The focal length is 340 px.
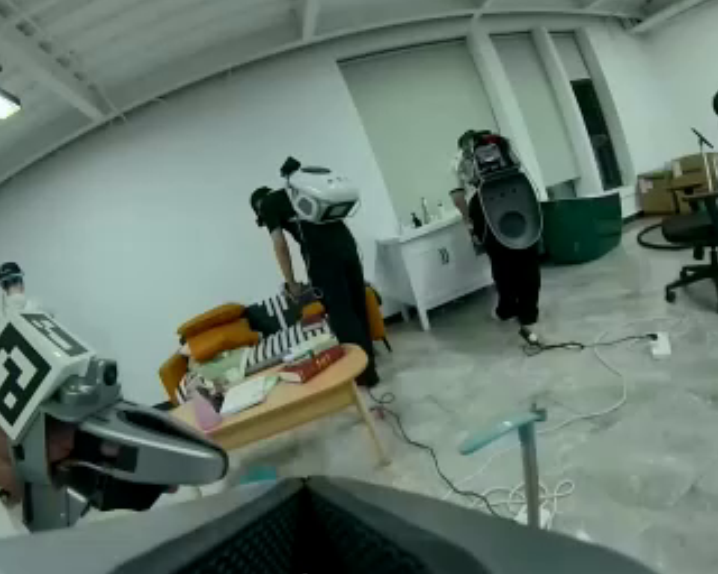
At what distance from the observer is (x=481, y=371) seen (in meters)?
1.81

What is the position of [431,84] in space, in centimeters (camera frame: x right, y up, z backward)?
(75.3, 201.7, -313.0)

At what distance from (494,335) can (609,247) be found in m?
1.79

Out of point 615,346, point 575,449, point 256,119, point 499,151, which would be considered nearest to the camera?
point 575,449

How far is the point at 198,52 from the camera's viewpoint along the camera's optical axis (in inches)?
92.82

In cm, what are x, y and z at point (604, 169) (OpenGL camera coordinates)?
(301.3, 145.8, -366.0)

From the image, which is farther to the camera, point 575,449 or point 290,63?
point 290,63

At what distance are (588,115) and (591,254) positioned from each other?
201.0cm

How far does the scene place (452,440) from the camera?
135.9 cm

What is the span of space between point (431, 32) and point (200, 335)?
140.12 inches

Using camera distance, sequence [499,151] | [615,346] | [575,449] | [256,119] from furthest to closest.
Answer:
[256,119] > [499,151] > [615,346] > [575,449]

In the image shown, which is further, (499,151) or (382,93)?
(382,93)

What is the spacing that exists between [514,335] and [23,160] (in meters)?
4.19

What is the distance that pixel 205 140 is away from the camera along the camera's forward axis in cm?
262.2

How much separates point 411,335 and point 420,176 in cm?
152.5

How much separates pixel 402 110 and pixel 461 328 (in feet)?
6.88

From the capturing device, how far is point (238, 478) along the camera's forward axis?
4.844 feet

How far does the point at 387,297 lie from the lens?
9.871 ft

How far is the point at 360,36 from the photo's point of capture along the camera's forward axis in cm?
286.0

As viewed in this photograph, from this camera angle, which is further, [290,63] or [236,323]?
[290,63]

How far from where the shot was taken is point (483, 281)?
9.382 ft

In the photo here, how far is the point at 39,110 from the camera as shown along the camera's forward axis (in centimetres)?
192.3

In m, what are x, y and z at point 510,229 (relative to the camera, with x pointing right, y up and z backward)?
(0.872, 0.333, -1.891)
